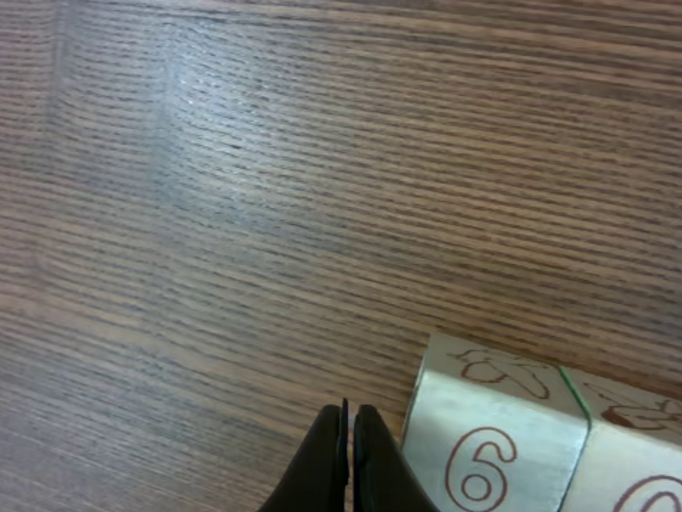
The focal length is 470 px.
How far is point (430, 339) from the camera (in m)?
0.109
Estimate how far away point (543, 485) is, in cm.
8.4
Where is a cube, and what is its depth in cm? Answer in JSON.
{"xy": [495, 425], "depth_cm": 8.4}
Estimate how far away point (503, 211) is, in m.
0.109
